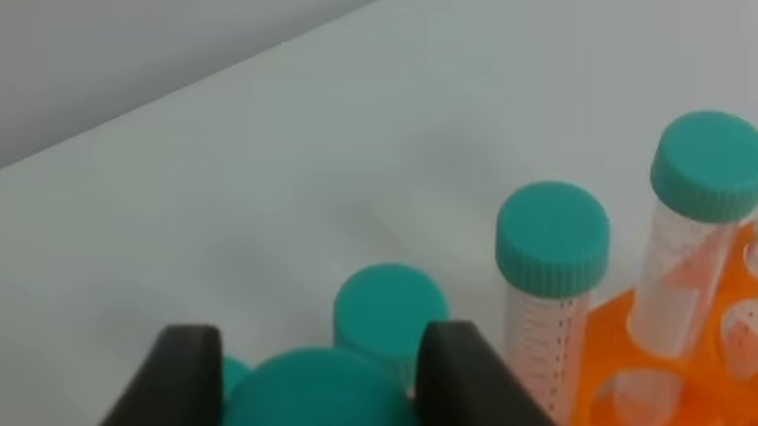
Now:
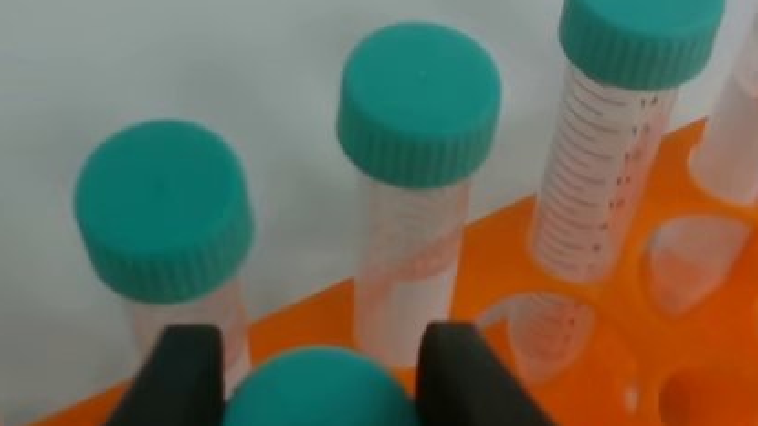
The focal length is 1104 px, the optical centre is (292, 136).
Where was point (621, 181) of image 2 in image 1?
[559, 358]
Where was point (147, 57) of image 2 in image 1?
[190, 240]
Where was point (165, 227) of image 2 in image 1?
out of view
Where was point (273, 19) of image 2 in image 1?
[294, 198]
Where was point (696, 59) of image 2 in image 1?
[592, 274]
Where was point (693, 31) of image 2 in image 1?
[584, 258]
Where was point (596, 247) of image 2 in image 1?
[552, 405]
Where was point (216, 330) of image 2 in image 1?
on the gripper
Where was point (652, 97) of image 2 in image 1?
[567, 300]
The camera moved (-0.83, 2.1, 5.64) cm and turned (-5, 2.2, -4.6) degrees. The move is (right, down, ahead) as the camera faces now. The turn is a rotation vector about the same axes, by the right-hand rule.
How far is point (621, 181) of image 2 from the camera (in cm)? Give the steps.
Same point in image 1: (559, 358)
Lens distortion: small
Corrected for the turn = (559, 358) rotated by (5, -2.2, 4.6) degrees = (497, 276)
Disparity in x = 497 - 621 = -124 px
Pixels from centre = 497 - 292 = 205 px
Depth = (focal length * move right - pixels from centre * move ahead) / disparity = (1104 * (-0.83) - 205 * 5.64) / (-124) = (-916.32 - 1156.2) / (-124) = -2072.52 / (-124) = 16.7 cm
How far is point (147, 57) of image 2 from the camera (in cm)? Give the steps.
Same point in image 1: (190, 240)
Lens distortion: small
Corrected for the turn = (190, 240) rotated by (5, -2.2, 4.6) degrees = (143, 133)
Disparity in y = 133 - 57 = 76 px
Pixels from centre = 133 - 136 = -3 px
Depth = (focal length * move down - pixels from centre * move ahead) / disparity = (1104 * 2.1 - (-3) * 5.64) / 76 = (2318.4 - (-16.92)) / 76 = 2335.32 / 76 = 30.7 cm
